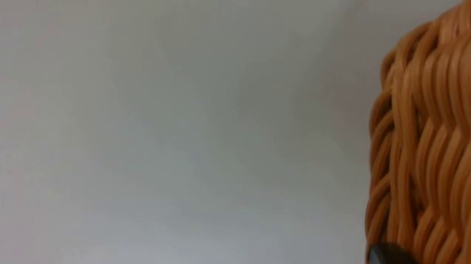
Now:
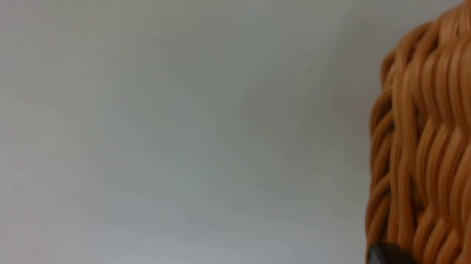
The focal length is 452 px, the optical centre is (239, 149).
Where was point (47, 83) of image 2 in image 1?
[34, 71]
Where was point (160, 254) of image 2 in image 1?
[152, 244]
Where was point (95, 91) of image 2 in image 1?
[83, 80]
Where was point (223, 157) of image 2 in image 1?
[216, 146]
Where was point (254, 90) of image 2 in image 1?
[247, 77]
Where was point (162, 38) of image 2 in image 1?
[152, 24]
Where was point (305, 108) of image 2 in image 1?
[299, 96]
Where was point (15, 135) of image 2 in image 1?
[2, 125]
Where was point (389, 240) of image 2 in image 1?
on the gripper
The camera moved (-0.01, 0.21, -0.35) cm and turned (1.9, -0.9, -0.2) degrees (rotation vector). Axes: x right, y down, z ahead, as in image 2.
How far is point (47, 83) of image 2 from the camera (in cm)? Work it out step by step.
Same point in image 1: (34, 71)
Lens distortion: small
Corrected for the turn = (34, 71) rotated by (-1.9, 0.9, 0.2) degrees = (44, 86)
Shift in x = 44 − 47 = -3 px, too small to triangulate
Depth by eye ≈ 23.6 cm
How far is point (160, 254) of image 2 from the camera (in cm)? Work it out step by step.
Same point in image 1: (152, 244)
Lens distortion: small
Corrected for the turn = (152, 244) rotated by (-1.9, 0.9, 0.2) degrees = (158, 259)
Shift in y = 259 − 254 = 5 px, too small to triangulate
Depth by eye ≈ 26.3 cm
